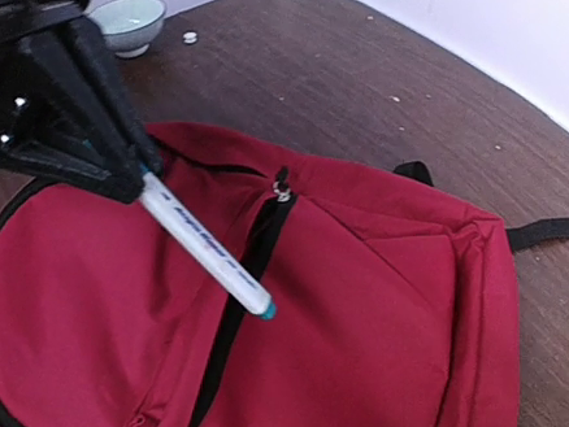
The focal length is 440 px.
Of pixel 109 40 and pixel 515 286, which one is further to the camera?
pixel 109 40

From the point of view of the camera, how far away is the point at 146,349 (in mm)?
270

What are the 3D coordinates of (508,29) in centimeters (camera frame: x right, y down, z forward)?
(32.0, -26.3, 53.6)

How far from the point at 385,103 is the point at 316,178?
17.5 centimetres

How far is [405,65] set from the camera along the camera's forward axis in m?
0.574

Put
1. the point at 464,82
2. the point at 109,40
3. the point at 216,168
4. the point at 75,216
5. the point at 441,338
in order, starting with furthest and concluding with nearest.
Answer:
1. the point at 464,82
2. the point at 109,40
3. the point at 216,168
4. the point at 75,216
5. the point at 441,338

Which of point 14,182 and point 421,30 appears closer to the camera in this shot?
point 14,182

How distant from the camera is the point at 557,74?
1.675 feet

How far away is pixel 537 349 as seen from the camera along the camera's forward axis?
13.14 inches

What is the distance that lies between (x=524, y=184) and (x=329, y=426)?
1.172 ft

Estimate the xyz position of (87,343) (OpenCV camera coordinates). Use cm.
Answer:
(-13.0, 8.6, 26.3)

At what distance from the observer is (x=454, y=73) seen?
1.883 feet

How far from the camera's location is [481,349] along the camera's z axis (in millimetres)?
272

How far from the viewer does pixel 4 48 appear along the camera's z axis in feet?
0.430

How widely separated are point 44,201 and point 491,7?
1.992 ft

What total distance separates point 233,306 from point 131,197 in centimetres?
12.0

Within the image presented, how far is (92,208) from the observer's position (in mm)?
326

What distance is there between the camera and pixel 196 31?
60.4cm

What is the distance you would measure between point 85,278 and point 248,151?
198mm

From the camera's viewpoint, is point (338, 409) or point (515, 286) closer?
point (338, 409)

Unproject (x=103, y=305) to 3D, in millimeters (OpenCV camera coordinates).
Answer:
(-124, 63, 281)

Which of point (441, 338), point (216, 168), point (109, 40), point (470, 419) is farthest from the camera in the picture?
point (109, 40)

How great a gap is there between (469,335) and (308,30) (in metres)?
0.496
